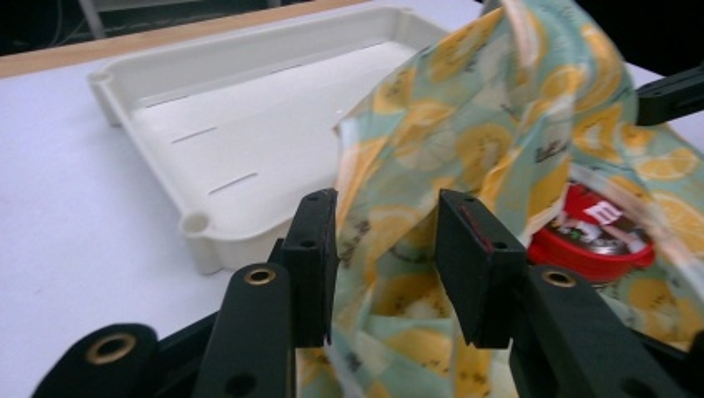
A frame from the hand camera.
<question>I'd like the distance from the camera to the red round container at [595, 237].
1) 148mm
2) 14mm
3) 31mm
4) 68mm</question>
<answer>1</answer>
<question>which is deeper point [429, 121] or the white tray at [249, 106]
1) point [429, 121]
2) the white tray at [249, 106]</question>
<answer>2</answer>
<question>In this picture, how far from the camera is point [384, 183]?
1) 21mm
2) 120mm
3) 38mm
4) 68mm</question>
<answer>2</answer>
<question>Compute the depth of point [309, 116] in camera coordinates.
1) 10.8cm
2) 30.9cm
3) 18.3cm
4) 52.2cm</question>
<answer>2</answer>
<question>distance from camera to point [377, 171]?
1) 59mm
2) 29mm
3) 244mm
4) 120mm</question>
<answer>4</answer>
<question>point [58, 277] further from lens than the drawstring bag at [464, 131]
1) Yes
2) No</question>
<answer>1</answer>
